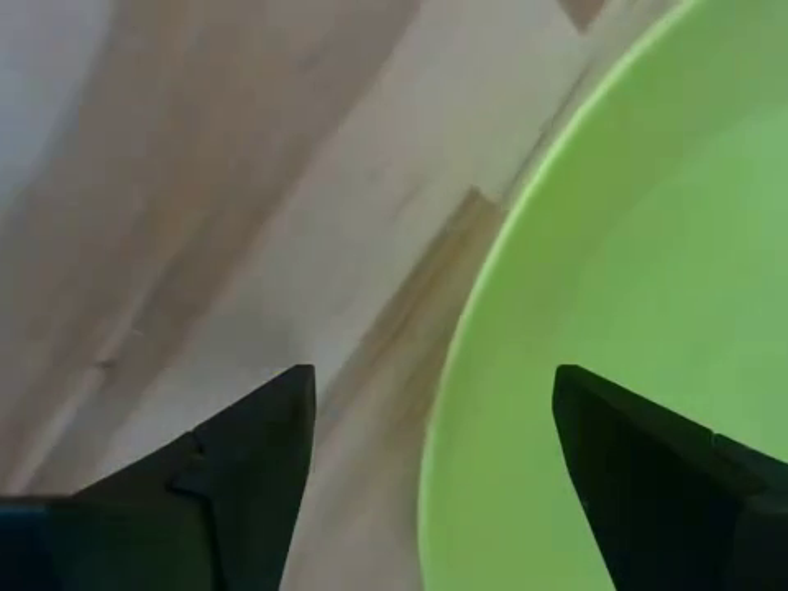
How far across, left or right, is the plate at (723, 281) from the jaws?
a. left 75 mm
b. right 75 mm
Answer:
b
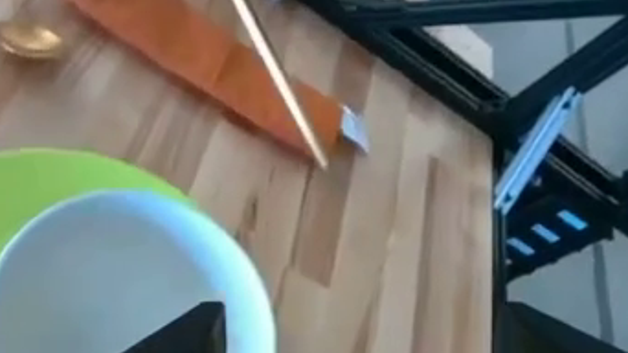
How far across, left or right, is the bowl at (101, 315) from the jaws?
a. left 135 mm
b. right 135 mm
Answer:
a
